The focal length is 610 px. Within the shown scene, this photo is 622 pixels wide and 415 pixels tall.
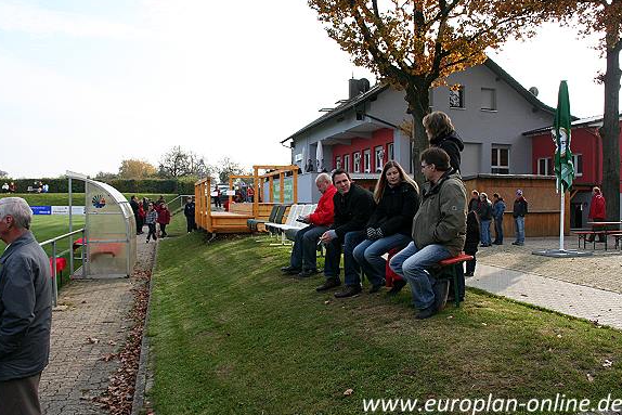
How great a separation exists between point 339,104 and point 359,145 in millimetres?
6424

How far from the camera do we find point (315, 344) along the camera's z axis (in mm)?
6637

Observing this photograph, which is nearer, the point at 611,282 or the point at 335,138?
the point at 611,282

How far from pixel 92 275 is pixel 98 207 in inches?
73.8

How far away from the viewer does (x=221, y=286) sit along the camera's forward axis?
39.5 ft

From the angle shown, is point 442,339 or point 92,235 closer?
point 442,339

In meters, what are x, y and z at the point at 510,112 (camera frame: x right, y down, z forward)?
(11.09, -5.29, 33.93)

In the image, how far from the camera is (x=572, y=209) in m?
26.8

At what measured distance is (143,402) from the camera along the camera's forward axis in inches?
263

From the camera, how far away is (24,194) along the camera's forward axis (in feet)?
229

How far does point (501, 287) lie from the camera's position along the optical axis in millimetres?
9365

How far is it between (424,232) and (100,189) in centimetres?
1247

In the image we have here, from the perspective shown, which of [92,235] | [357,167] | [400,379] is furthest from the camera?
[357,167]

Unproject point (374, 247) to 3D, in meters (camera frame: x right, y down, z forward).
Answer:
(0.80, 0.50, 7.69)

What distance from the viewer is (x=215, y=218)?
2030cm

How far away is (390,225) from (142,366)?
147 inches

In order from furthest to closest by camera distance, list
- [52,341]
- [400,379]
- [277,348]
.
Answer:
[52,341], [277,348], [400,379]

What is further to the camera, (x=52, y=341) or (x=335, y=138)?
(x=335, y=138)

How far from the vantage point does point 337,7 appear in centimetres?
1631

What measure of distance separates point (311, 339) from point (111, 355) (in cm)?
376

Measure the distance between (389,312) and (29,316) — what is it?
393cm

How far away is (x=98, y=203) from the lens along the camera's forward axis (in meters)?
16.9

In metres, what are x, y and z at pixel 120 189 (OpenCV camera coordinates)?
(-22.01, -2.13, 70.91)
